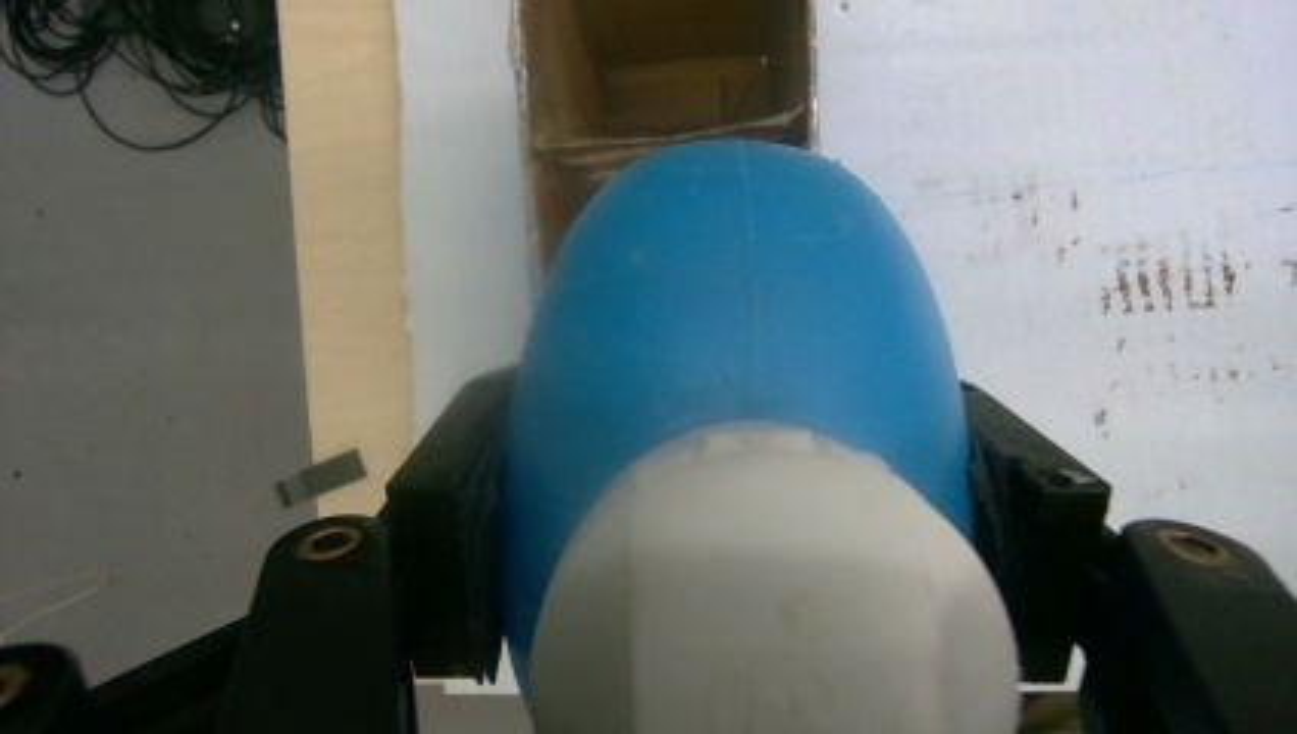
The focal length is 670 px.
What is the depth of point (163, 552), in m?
1.192
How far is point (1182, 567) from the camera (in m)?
0.064
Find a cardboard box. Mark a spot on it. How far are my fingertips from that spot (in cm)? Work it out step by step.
Where the fingertips would meet: pixel (705, 411), depth ≈ 11.4 cm
Cardboard box: pixel (650, 74), depth ≈ 39.5 cm
Forward = object depth - fingertip depth = 39.5 - 11.4 = 28.1 cm
Right of the fingertips ≈ -0.9 cm
Down from the fingertips ≈ -18.2 cm
Total distance = sqrt(forward^2 + right^2 + down^2) = sqrt(28.1^2 + (-0.9)^2 + (-18.2)^2) = 33.5 cm
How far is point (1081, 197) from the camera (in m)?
0.379
